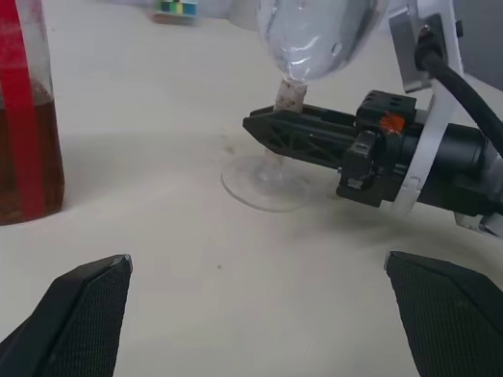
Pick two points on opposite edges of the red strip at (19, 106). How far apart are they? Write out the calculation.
Physical span ~ 1.2 cm
Edge pixels: (6, 109), (33, 104)
Span in the image = sqrt((33 - 6)**2 + (109 - 104)**2) = 27 px
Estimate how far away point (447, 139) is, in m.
0.20
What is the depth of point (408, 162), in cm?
20.4
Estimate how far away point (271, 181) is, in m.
0.29
